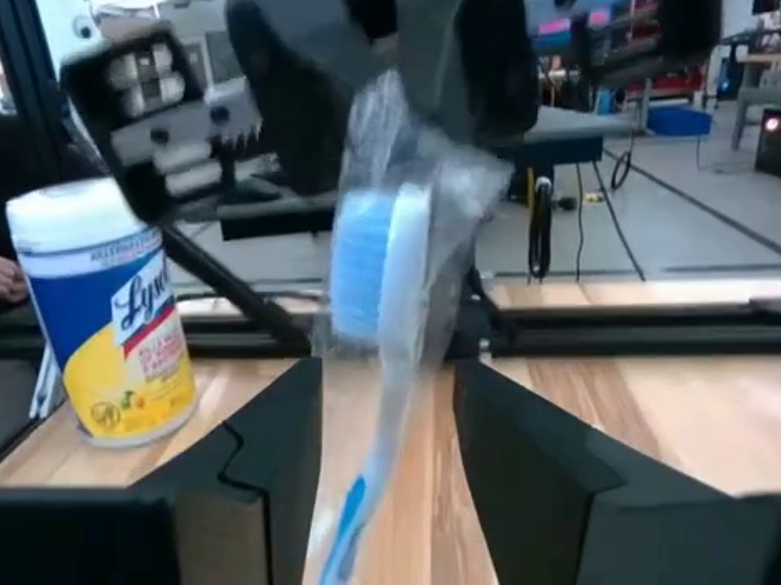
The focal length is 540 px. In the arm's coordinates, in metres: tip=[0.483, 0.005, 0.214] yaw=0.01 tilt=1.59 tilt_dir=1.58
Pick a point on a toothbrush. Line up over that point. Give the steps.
Toothbrush: pixel (382, 217)
Going straight down, the gripper lands at: (389, 378)
Error right in the picture ≈ 0.001 m
Error up in the picture ≈ -0.009 m (as if seen from straight overhead; perspective puts the point's pixel above the landing spot)
Picture right, in the arm's axes = (cos(yaw), sin(yaw)) = (cos(0.01), sin(0.01)) = (1.000, 0.010)
Picture up, in the arm's axes = (-sin(yaw), cos(yaw)) = (-0.010, 1.000)
Move = error right · picture right + error up · picture up = 0.001 · (1.000, 0.010) + (-0.009) · (-0.010, 1.000) = (0.001, -0.009) m
Goal = tip + move = (0.483, 0.005) + (0.001, -0.009) = (0.484, -0.004) m
Length of the move = √(0.001² + (-0.009)²) = 0.009 m
Already lined up (within 0.02 m)? 0.009 < 0.02, so yes
